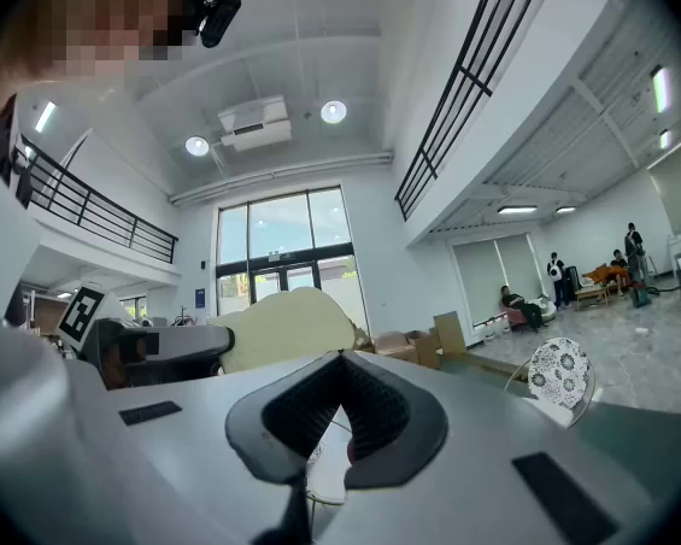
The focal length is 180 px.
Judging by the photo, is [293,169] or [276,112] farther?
[293,169]

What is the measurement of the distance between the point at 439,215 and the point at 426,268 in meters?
1.637

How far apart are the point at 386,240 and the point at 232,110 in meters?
4.337

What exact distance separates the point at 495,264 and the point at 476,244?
0.807 metres

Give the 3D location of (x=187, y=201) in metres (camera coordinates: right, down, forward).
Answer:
(-4.294, -1.919, 3.990)

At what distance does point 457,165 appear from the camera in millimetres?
1811

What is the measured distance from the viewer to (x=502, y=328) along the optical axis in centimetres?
335.9

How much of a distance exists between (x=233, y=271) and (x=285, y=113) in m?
3.782

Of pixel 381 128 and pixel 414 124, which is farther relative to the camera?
pixel 381 128

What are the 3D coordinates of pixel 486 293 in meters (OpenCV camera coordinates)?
(3.685, 0.577, 3.904)

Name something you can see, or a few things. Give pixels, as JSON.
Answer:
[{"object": "bread", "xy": [286, 328]}]

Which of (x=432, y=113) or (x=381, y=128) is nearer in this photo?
(x=432, y=113)

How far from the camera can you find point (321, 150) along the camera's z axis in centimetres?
419.6

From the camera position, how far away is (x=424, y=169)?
2752 millimetres

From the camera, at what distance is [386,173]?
4414mm

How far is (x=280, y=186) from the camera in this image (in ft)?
13.870

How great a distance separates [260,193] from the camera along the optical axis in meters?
4.279

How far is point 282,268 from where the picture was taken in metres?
4.167
